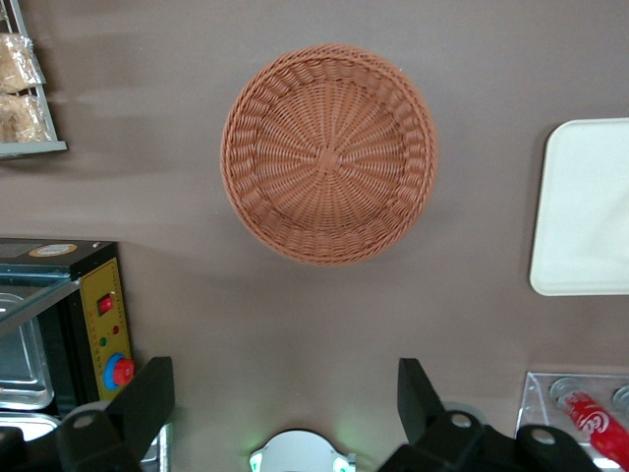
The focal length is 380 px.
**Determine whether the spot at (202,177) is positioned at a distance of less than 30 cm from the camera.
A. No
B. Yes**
A

